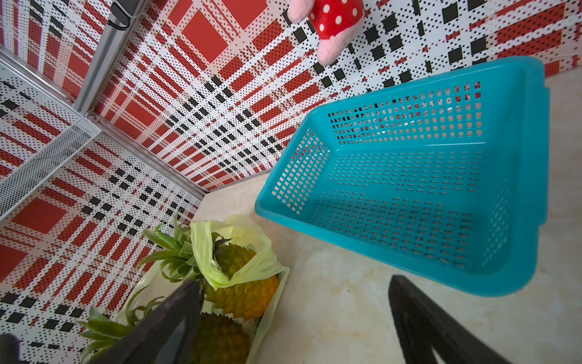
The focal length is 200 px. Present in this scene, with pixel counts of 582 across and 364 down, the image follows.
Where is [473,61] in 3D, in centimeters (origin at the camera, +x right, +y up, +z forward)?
(31.9, 19.3, 35.9)

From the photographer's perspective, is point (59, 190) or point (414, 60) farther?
point (59, 190)

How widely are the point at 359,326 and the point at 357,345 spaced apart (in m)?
0.021

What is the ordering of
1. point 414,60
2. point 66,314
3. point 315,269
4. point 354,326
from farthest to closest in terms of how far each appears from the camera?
point 66,314
point 414,60
point 315,269
point 354,326

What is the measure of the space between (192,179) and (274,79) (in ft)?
1.962

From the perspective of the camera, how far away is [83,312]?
574 mm

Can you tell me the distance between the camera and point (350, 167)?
44.3 cm

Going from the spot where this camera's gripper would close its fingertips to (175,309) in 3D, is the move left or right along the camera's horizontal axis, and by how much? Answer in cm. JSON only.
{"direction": "left", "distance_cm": 4.8}

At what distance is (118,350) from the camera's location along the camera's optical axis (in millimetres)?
61

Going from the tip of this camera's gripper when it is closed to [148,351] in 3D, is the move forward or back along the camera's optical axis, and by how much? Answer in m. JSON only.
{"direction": "back", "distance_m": 0.028}

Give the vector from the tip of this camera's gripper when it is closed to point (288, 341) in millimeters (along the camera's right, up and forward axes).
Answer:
(-8, -183, 219)

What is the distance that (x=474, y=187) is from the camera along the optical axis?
278 mm

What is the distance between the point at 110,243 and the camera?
65.0 cm

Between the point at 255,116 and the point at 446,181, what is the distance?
448mm

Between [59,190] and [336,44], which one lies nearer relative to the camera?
[336,44]

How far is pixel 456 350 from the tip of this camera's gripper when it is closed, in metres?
0.060

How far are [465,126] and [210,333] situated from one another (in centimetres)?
47.6

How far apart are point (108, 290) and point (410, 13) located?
0.993m

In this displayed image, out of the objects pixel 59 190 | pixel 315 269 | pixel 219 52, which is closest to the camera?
pixel 315 269

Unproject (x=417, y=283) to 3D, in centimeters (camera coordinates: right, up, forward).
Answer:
(15.9, -12.4, 26.0)

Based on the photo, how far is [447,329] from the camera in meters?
0.059

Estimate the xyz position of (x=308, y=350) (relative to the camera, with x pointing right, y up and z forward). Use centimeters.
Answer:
(2.3, -22.7, 29.1)

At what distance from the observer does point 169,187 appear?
0.823 metres

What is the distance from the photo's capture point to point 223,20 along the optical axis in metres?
0.392

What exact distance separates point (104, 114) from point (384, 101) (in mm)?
830

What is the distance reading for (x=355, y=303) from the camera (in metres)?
0.289

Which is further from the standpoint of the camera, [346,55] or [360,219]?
[346,55]
